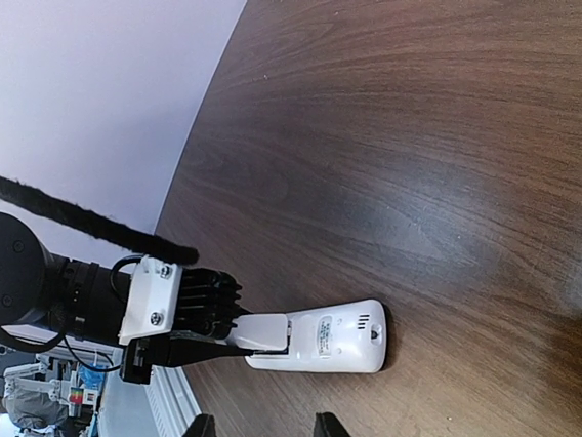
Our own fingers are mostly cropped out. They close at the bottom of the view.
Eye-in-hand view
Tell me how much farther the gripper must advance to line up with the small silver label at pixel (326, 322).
118 millimetres or so.
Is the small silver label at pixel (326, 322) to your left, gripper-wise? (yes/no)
no
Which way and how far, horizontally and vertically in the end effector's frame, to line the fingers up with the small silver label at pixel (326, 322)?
You'd move 42 millimetres to the right and 48 millimetres down.
